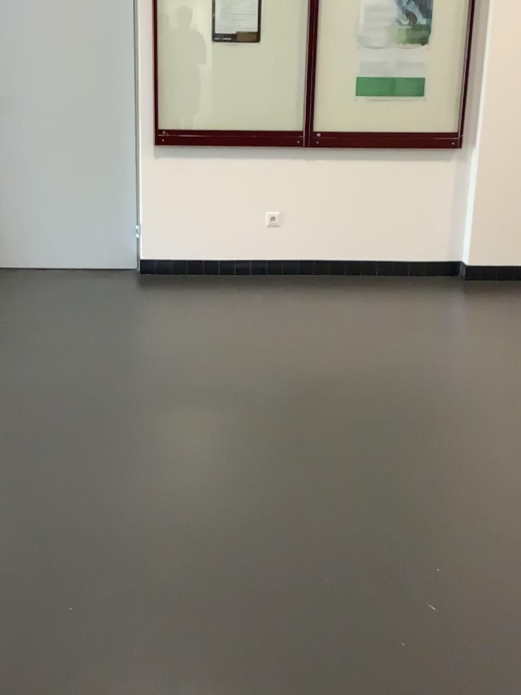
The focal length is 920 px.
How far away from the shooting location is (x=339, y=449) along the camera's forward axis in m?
3.33

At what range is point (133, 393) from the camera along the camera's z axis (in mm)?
3769

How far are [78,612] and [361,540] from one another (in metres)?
0.86

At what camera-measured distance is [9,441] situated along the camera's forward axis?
3288 millimetres

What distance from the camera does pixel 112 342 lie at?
4.35 metres

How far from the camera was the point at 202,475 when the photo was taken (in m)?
3.10

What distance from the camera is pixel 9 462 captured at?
123 inches

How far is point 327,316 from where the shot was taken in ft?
16.0

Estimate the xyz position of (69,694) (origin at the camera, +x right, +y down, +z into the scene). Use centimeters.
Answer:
(-42, 77, 207)

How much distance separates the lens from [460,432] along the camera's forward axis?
349 centimetres

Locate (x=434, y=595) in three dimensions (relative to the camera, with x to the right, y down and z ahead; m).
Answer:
(0.46, 0.65, 2.49)

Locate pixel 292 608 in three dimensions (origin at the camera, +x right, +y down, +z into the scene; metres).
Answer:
(0.08, 0.67, 2.41)

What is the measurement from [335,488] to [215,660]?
95 centimetres

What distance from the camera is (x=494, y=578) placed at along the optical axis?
2.58 m
